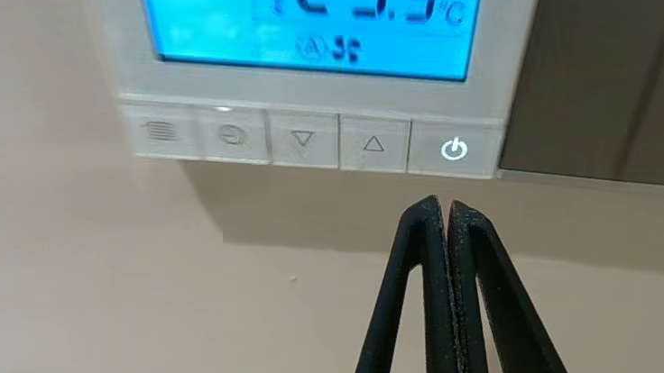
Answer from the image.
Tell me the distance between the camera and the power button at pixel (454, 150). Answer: About 13.1 centimeters.
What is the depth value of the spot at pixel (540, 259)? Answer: The spot at pixel (540, 259) sits about 17.2 centimeters away.
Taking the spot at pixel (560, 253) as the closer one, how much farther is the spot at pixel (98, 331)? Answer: 4.6 centimeters behind.
